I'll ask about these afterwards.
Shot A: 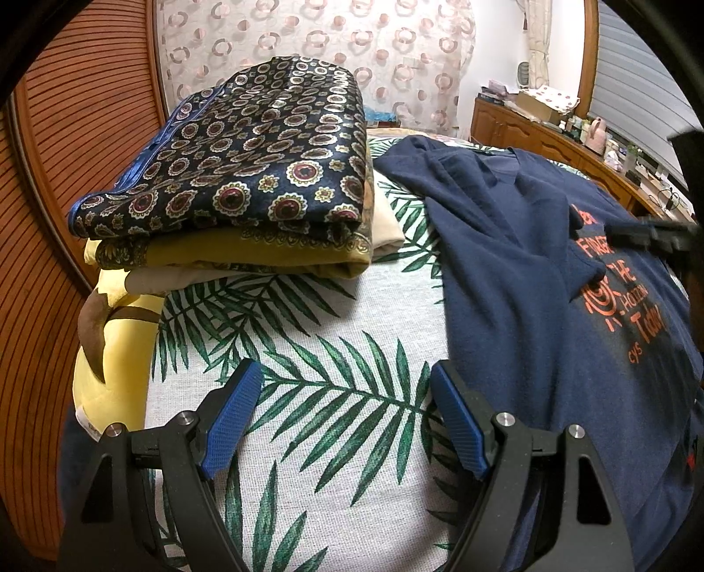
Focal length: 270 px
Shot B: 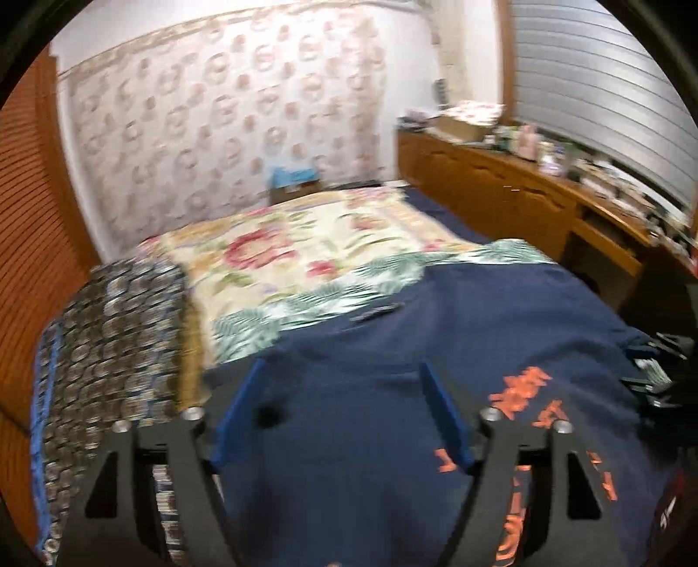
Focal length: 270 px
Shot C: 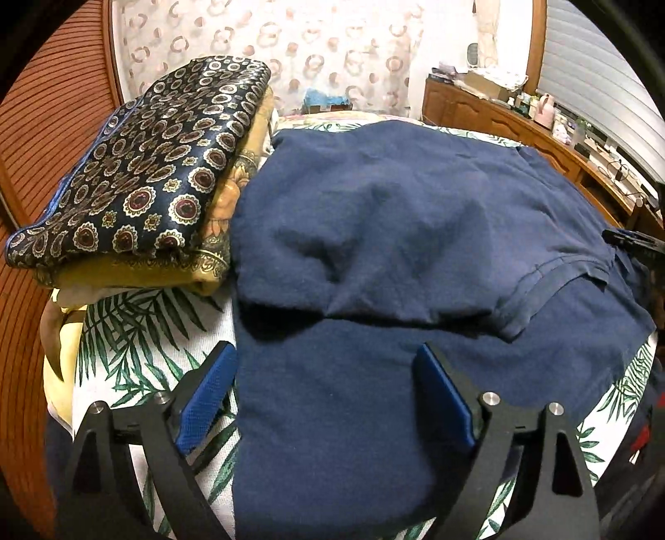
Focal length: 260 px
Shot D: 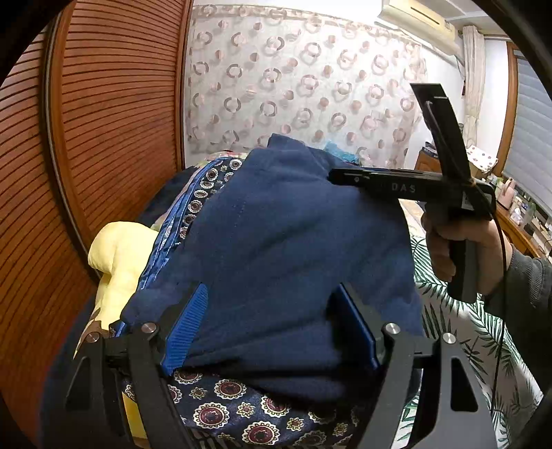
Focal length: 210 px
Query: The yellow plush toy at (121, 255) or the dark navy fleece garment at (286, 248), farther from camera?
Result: The yellow plush toy.
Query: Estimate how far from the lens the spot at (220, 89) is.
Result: 155.5cm.
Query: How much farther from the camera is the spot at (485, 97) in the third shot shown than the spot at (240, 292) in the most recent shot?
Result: 99.9cm.
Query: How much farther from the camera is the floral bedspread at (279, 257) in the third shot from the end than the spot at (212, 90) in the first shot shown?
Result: 65.9cm.
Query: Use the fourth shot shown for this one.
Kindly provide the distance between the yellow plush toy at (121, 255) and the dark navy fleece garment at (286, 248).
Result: 25.9cm.
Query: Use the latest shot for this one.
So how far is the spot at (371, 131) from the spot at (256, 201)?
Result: 201.0cm.
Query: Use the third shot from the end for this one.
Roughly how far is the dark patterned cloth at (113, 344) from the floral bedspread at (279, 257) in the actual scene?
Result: 74.7cm.
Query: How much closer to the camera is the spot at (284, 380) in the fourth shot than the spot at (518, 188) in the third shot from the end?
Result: 101.8cm.
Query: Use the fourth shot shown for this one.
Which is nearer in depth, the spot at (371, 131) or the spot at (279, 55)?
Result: The spot at (279, 55).
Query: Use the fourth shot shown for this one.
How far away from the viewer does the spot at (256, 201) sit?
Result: 14.3cm.
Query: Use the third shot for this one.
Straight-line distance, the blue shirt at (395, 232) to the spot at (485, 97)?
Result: 183.9cm.
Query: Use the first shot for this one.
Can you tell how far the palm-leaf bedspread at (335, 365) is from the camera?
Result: 12.3cm.
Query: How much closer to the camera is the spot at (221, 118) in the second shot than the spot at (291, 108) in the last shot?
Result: 28.7cm.
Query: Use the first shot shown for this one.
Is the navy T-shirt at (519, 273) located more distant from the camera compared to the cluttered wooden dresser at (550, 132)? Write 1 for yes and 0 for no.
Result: 0
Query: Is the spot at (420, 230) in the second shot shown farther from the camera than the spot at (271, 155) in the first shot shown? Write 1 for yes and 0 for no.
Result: 1
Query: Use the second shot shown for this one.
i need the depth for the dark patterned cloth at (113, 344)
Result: 15.1cm.
